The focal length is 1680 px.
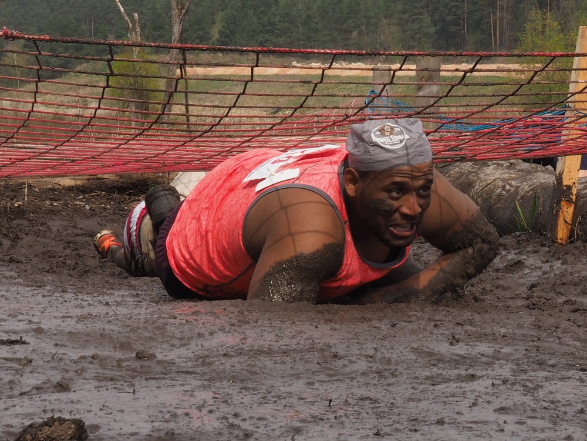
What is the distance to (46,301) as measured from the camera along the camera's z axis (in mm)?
7516

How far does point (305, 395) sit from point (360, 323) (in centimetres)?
176

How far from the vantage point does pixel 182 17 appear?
30141 mm

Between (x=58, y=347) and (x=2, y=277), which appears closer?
(x=58, y=347)

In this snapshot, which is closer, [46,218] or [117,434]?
[117,434]

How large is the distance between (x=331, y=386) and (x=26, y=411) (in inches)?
36.3

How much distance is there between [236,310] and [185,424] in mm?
2486

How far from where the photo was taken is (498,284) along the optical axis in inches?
380

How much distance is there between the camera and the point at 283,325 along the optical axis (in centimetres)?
578

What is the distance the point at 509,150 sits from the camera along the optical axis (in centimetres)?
1103

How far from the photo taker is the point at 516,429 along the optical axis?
12.5 feet

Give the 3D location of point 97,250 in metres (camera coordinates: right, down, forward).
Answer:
(-1.38, 0.21, 11.77)

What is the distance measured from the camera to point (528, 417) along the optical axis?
3.97m

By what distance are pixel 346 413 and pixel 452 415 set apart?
0.83 feet

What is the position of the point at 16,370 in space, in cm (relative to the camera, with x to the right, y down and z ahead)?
(-76, 41, 462)

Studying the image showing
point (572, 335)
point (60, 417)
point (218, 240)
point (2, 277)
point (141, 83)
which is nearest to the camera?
point (60, 417)

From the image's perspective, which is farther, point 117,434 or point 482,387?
point 482,387

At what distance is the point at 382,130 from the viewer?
6508 mm

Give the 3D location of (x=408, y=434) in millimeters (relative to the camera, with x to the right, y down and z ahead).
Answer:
(257, 478, 3766)

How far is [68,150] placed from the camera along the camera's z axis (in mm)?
10773

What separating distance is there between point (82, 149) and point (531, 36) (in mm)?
66837

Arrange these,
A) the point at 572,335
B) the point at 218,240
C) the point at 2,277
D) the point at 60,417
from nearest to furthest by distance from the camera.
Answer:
the point at 60,417 → the point at 572,335 → the point at 218,240 → the point at 2,277

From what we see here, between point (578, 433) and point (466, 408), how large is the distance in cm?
39
